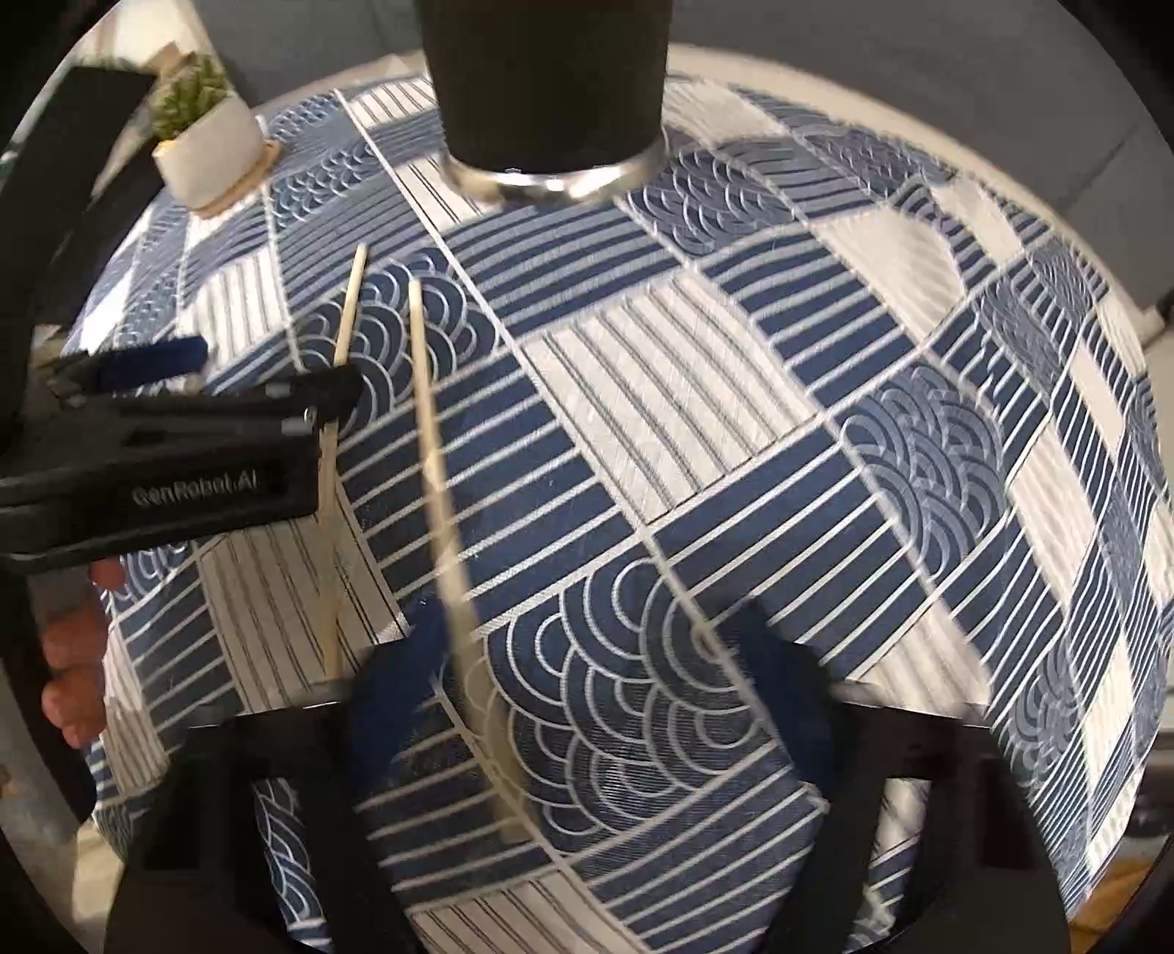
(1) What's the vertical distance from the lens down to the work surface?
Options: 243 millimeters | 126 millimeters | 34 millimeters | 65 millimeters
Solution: 126 millimeters
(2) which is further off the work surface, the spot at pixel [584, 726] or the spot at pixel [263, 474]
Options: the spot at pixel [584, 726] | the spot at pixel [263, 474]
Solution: the spot at pixel [263, 474]
